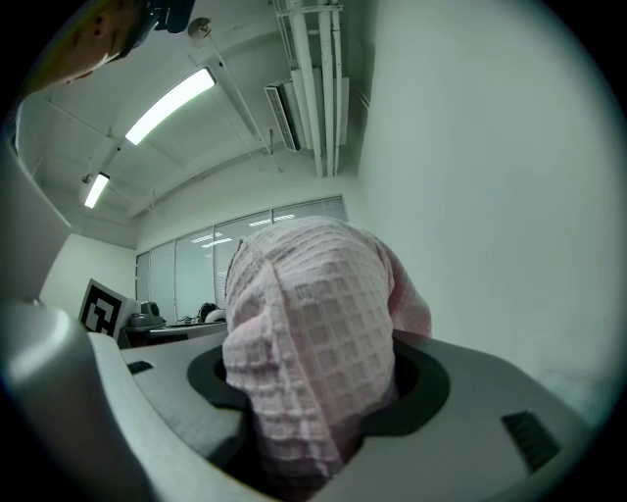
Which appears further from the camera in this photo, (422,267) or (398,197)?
(398,197)

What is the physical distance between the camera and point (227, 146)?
6.545 feet

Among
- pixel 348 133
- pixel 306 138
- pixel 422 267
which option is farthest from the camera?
pixel 348 133

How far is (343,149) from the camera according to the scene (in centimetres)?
217.8

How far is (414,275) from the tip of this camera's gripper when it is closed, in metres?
1.161

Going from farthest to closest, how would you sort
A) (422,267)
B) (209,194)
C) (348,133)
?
(209,194)
(348,133)
(422,267)

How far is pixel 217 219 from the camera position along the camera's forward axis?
2.265m

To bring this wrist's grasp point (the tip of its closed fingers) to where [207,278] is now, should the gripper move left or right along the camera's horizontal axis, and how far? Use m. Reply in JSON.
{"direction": "left", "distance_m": 1.821}

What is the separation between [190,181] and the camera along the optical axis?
253.7 cm

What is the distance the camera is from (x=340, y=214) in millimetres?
2010

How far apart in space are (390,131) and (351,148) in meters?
1.296

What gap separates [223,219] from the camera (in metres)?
2.245

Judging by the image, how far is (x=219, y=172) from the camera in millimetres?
2473

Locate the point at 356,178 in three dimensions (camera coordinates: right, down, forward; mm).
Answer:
(603, -1077, 2065)

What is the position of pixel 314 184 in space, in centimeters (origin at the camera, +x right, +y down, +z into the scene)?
(-1.6, -99.7, 214.0)

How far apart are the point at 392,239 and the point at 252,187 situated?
7.412 feet

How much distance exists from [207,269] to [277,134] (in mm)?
2490

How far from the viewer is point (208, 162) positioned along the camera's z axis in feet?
6.645

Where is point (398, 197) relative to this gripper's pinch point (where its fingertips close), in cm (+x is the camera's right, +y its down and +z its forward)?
(66.0, -47.3, 94.7)

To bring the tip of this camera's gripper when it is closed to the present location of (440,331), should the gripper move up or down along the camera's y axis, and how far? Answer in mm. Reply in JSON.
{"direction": "down", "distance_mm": 449}

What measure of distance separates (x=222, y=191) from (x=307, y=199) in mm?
1636

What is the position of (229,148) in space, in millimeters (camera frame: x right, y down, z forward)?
(-1461, -1725, 2007)

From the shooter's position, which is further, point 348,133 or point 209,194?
point 209,194

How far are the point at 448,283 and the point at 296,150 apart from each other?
2.103 meters

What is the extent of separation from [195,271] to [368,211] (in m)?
2.981

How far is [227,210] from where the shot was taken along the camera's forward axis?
2.264 metres

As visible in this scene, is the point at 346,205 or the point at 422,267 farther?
the point at 346,205
